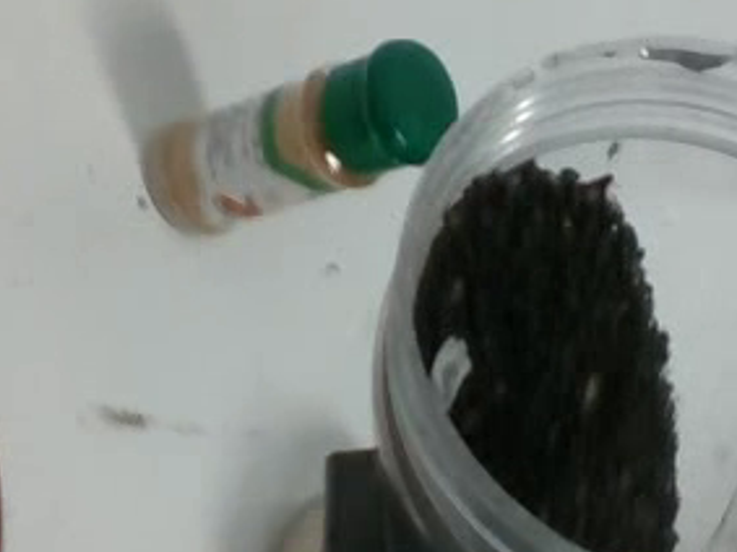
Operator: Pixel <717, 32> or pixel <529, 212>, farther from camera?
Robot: pixel <717, 32>
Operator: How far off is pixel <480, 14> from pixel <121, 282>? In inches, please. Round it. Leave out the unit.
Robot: 9
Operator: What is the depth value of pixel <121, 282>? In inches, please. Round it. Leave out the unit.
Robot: 19
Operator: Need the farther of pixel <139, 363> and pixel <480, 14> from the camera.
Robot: pixel <480, 14>
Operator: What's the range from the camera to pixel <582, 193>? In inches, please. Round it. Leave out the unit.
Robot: 8
